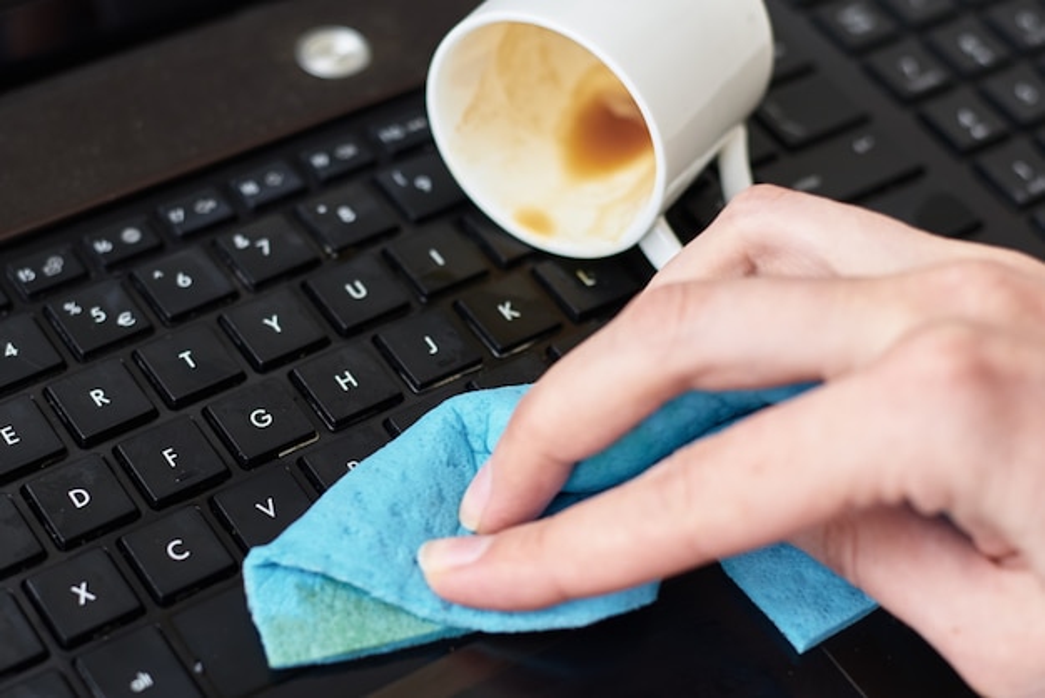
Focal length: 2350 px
The estimated depth of the mug handle seen at (730, 184) from the camera is 489 millimetres.
The camera is separated from the blue microfiber cloth seen at (419, 501) by 427 millimetres.
Relative to the camera, point (152, 247) sits at a depth of 472 millimetres.
The distance from the camera to point (164, 409) comes out to 447 millimetres.
Relative to the camera, point (166, 151) sits at a depth of 491 millimetres.
Judging by eye, point (361, 528) is 420 millimetres from the camera.
